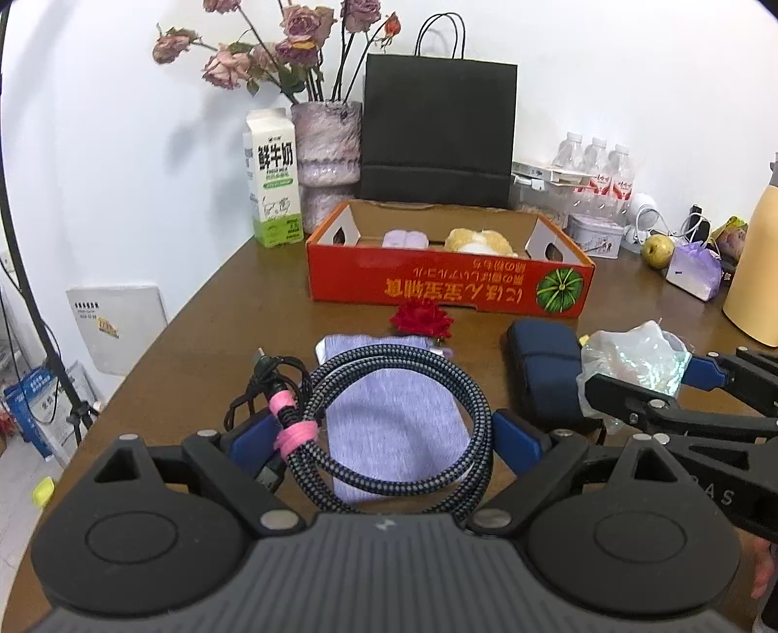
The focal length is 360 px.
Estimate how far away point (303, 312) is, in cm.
39.1
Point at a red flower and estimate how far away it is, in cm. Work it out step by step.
Location: (421, 319)
Edges: (394, 314), (453, 323)
Span in pixels = sqrt((453 - 394)^2 + (323 - 314)^2) = 60 px
True span: about 5.6 cm
Distance from the camera = focal length * true span / span in pixels = 360 * 5.6 / 60 = 33.6 cm
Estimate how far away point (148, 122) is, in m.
0.587
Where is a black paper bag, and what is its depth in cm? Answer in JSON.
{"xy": [438, 132], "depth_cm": 52.2}
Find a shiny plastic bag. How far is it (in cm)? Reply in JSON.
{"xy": [632, 361], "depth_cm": 14.7}
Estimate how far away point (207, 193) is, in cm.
68.2
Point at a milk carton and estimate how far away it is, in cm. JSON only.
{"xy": [271, 180], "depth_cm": 51.9}
